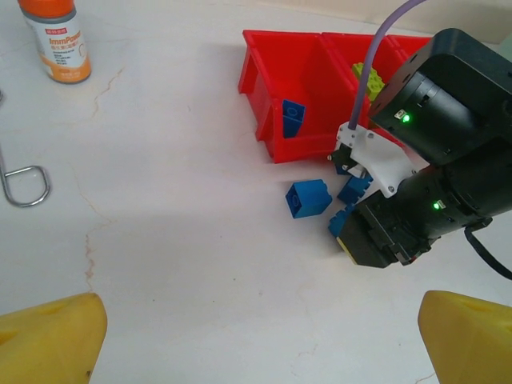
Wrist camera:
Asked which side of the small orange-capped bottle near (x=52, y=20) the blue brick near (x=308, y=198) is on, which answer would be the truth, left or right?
Right
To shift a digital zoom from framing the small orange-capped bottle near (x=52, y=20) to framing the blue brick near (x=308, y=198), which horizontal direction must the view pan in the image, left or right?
Right
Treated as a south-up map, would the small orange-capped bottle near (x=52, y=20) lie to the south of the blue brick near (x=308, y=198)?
Yes
